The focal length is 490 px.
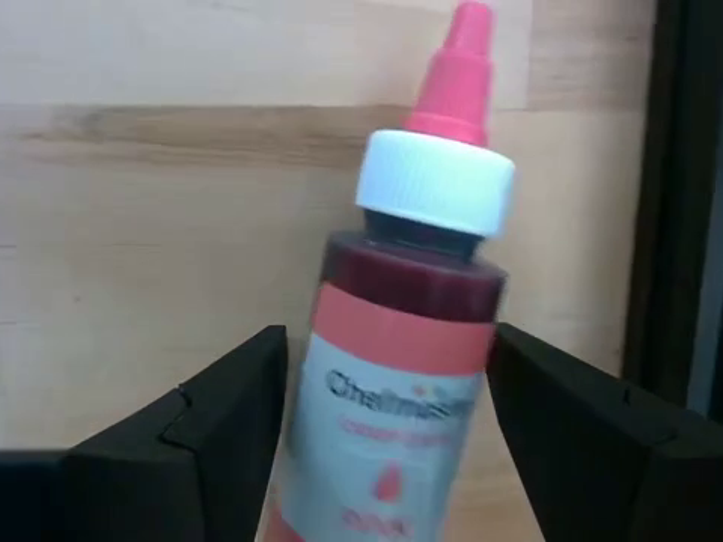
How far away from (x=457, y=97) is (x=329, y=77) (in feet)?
0.10

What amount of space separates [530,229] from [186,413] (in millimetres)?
88

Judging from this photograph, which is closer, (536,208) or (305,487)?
(305,487)

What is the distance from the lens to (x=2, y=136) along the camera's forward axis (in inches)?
3.81

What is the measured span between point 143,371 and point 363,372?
55 millimetres

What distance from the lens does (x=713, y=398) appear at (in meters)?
0.12

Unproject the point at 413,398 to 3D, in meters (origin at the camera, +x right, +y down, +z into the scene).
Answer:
(0.009, 0.023, 0.087)

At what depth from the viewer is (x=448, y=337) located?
87 mm

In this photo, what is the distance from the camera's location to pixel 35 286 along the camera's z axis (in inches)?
4.06

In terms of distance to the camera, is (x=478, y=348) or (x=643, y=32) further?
(x=643, y=32)

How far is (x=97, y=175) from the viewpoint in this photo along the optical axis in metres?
0.10

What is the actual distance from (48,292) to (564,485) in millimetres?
107

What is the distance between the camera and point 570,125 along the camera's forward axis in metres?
0.12

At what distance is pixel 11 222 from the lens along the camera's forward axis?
100 mm

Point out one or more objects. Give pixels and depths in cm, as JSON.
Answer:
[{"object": "pink-capped bottle", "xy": [402, 362], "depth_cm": 8.6}]

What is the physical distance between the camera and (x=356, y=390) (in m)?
0.09

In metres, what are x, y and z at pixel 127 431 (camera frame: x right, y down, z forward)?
(-0.029, 0.020, 0.061)
